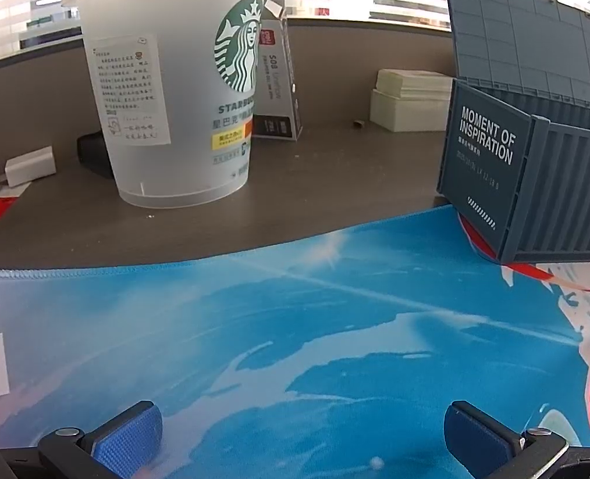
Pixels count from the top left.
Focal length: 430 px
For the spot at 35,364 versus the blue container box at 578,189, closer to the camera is the spot at 35,364.
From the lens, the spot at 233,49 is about 10.8 inches away.
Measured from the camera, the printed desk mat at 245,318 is 8.0 inches away.
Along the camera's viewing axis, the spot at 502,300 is 8.7 inches out.
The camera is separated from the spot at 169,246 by 10.7 inches.
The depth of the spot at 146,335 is 7.5 inches.
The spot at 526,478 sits 2.5 inches from the camera.
